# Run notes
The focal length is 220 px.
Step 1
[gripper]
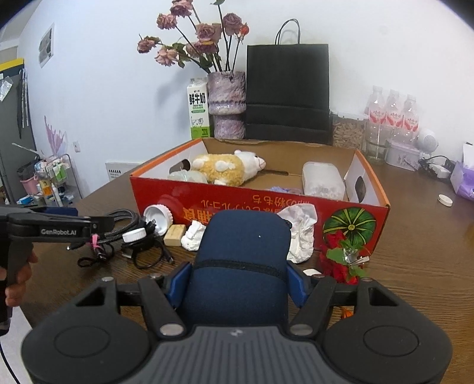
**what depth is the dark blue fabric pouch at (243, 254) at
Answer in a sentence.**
That's 13.1 centimeters.

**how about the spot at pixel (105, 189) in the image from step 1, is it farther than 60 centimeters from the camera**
no

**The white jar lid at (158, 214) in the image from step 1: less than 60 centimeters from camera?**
yes

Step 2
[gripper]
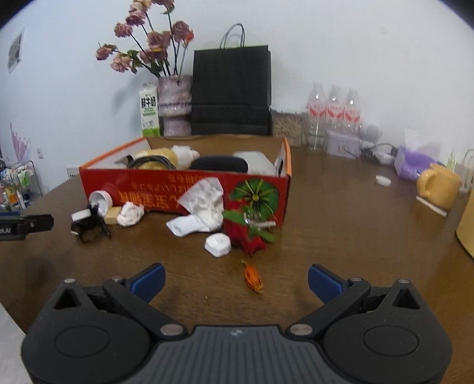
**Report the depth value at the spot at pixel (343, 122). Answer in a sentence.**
The depth is 62.2 centimeters.

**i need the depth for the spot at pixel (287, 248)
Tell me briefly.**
Roughly 24.7 centimeters from the viewpoint.

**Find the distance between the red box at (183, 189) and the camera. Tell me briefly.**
27.2 centimeters from the camera.

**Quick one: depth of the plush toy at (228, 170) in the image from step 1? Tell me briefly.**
Estimated at 35.5 centimeters.

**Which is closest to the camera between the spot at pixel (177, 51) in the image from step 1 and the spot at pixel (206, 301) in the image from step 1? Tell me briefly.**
the spot at pixel (206, 301) in the image from step 1

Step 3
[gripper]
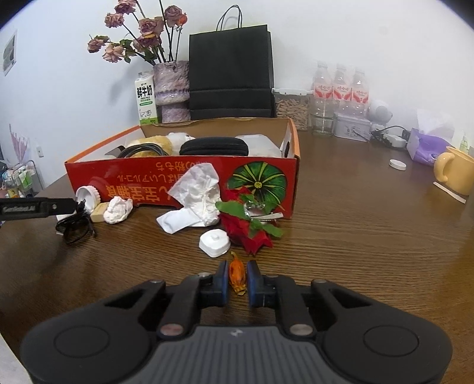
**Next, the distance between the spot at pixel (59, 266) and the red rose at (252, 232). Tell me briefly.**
Approximately 21.4 centimeters.

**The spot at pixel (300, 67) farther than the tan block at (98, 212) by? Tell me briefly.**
Looks like 33.3 centimeters.

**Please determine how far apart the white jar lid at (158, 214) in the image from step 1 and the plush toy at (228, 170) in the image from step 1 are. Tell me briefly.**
Approximately 13.9 centimeters.

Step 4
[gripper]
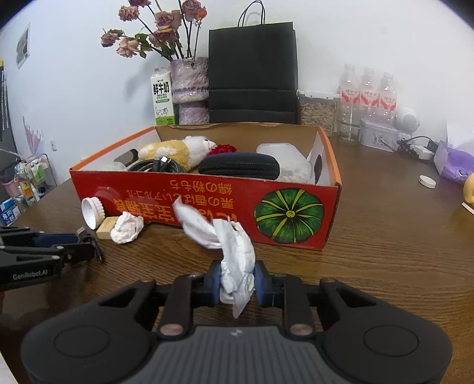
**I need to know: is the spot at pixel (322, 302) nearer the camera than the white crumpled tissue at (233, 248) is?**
yes

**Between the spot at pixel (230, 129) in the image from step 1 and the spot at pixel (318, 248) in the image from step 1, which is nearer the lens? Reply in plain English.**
Going with the spot at pixel (318, 248) in the image from step 1.

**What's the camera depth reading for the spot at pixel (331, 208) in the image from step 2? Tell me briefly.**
Close to 32.8 centimeters.

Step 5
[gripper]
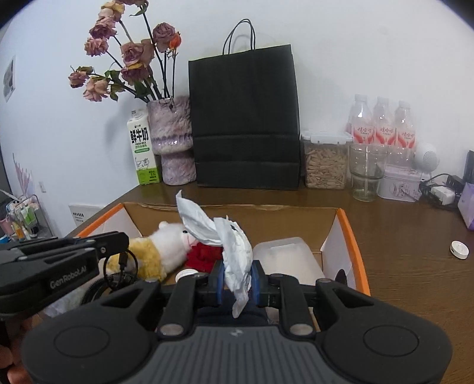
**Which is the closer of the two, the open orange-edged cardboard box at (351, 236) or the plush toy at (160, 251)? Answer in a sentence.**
The open orange-edged cardboard box is the nearer one.

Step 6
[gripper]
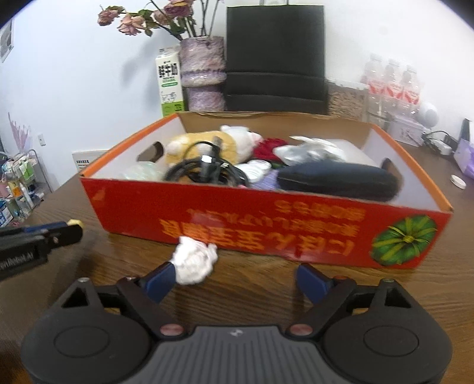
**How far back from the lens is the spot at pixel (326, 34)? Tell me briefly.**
Roughly 43.2 centimeters from the viewpoint.

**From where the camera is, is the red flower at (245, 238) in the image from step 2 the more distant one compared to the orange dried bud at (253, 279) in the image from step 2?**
yes

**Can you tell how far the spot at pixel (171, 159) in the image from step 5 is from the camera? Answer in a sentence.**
It's 55.9 centimeters away.

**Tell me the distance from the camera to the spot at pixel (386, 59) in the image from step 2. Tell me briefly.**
Close to 49.8 centimeters.

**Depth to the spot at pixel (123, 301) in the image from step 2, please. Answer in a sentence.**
The camera is 6.8 centimeters from the spot at pixel (123, 301) in the image from step 2.

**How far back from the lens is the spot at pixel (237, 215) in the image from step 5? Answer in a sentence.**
The depth is 28.7 centimeters.

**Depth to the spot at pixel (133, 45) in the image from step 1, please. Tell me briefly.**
About 73.8 centimeters.

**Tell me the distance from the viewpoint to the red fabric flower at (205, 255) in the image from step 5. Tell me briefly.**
Somewhere near 25.8 centimeters.

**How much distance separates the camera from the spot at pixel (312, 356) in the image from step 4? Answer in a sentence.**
That's 4.4 centimeters.

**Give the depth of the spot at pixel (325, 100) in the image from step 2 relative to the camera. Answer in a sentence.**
That's 62.3 centimeters.

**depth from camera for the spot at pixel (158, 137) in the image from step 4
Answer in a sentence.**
It's roughly 42.2 centimeters from the lens.

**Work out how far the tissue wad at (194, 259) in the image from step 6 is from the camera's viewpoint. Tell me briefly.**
About 16.3 centimeters from the camera.

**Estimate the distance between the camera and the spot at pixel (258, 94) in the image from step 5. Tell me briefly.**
Approximately 42.1 centimeters.

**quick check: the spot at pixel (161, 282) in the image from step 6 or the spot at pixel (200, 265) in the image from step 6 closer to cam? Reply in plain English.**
The spot at pixel (161, 282) in the image from step 6, it seems.

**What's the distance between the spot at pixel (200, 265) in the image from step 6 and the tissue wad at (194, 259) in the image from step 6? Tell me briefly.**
Just about 0.6 centimeters.

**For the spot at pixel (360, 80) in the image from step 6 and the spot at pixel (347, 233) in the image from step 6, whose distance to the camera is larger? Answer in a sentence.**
That's the spot at pixel (360, 80) in the image from step 6.

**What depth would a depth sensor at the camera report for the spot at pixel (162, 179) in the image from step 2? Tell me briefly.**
About 26.8 centimeters.

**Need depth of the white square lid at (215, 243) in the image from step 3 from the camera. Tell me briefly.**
19.7 centimeters or so.

